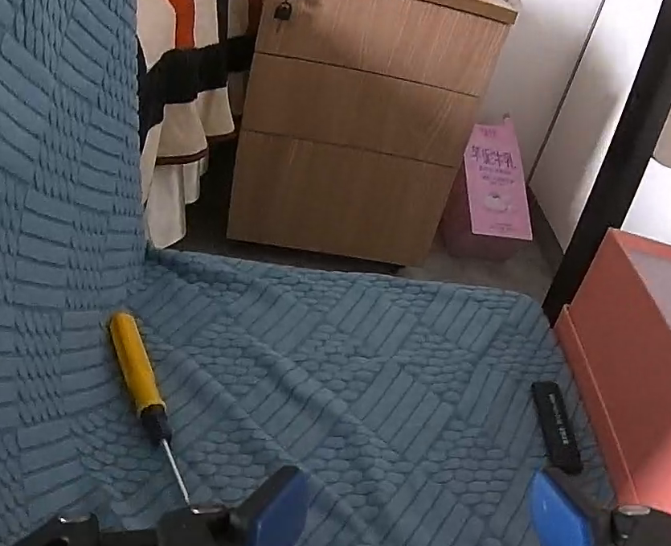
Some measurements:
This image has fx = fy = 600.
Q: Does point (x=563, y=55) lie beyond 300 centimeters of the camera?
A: no
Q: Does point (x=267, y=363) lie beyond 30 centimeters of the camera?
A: yes
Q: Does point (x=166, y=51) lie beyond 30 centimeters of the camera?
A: yes
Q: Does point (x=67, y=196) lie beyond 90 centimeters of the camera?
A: no
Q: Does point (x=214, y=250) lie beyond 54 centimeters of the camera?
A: yes
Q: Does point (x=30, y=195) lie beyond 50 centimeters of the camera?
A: no
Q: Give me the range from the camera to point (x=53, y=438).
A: 33.3 centimeters
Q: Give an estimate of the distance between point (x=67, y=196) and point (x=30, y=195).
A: 5.7 centimeters
